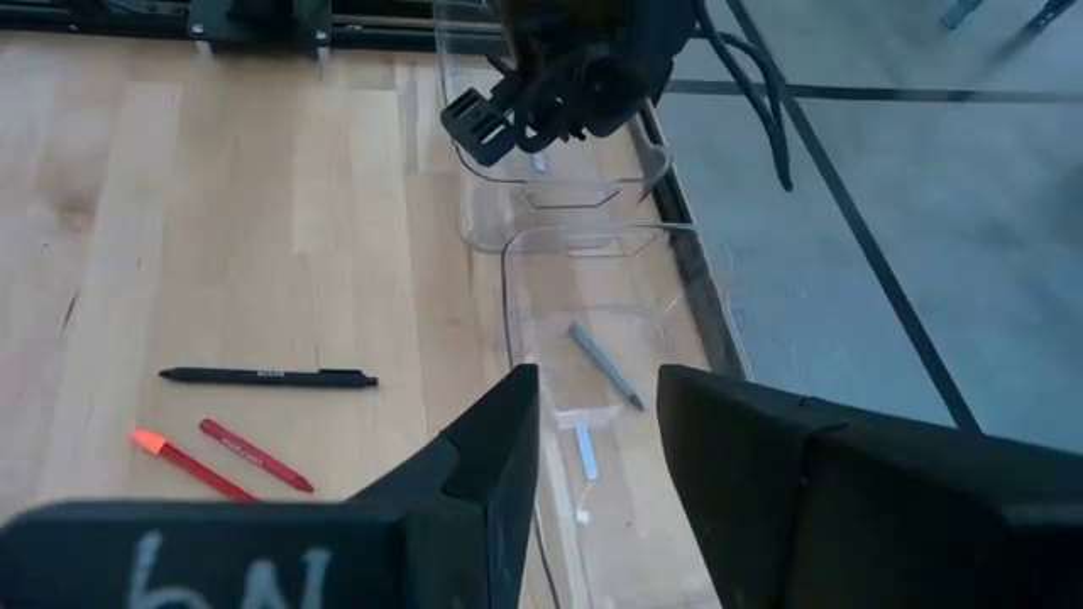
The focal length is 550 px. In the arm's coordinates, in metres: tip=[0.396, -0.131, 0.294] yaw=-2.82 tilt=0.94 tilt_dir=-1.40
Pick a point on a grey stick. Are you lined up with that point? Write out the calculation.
Grey stick: at (604, 367)
Where the gripper would land if lowered straight down: (461, 568)
Gap right in the picture ≈ 0.104 m
Gap up in the picture ≈ 0.152 m
Picture right, in the arm's axes = (cos(yaw), sin(yaw)) = (cos(-2.82), sin(-2.82)) = (-0.949, -0.316)
Picture up, in the arm's axes = (-sin(yaw), cos(yaw)) = (0.316, -0.949)
Move = gap right × picture right + gap up × picture up = 0.104 × (-0.949, -0.316) + 0.152 × (0.316, -0.949) = (-0.051, -0.177) m
Target = tip + move = (0.396, -0.131) + (-0.051, -0.177) = (0.345, -0.308) m
Length of the move = √((-0.051)² + (-0.177)²) = 0.184 m
Lined up (within 0.02 m)? 0.184 ≥ 0.02, so no
